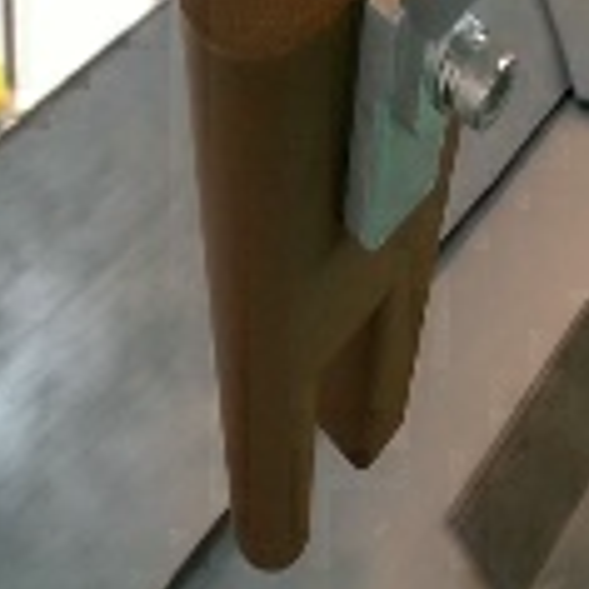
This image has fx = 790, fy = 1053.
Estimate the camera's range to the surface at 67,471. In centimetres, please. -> ~39.3 centimetres.
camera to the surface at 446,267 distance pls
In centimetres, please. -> ~48.9 centimetres.
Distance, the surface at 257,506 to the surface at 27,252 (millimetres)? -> ~261 millimetres.
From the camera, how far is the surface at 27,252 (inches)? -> ~16.6 inches.
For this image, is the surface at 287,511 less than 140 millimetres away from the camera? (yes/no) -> No.
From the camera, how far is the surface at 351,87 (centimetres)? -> ~12.8 centimetres.
